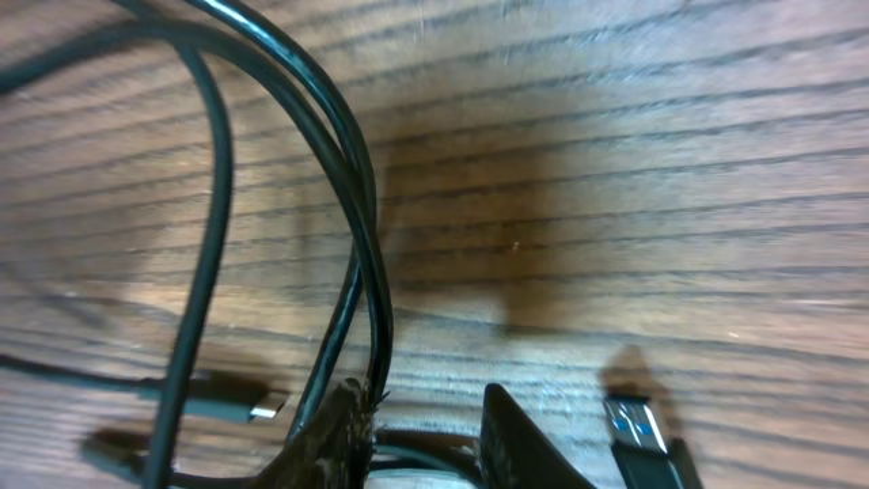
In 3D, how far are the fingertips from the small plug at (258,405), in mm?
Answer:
63 mm
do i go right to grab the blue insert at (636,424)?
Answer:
yep
